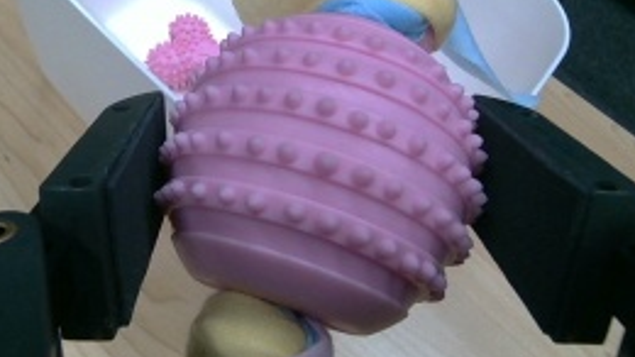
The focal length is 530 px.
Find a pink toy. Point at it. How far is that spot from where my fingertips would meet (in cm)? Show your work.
Where the fingertips would meet: at (314, 145), depth ≈ 11.2 cm
Pink toy: at (321, 194), depth ≈ 7.6 cm
Ahead = object depth - fingertip depth = 7.6 - 11.2 = -3.6 cm
Right of the fingertips ≈ -0.2 cm
Down from the fingertips ≈ 0.5 cm
Straight-line distance = √(ahead² + right² + down²) = √((-3.6)² + (-0.2)² + 0.5²) = 3.6 cm
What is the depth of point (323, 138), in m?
0.077
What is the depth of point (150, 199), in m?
0.089
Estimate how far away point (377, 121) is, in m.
0.077
